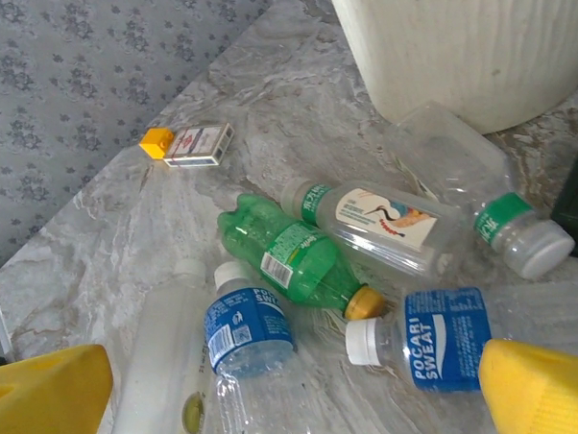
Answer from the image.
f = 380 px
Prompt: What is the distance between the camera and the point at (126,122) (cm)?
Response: It's 65.2 centimeters away.

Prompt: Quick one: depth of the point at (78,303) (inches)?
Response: Roughly 17.7 inches from the viewpoint.

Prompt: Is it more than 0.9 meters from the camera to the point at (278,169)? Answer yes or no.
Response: no

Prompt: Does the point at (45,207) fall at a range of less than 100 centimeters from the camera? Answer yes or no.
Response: yes

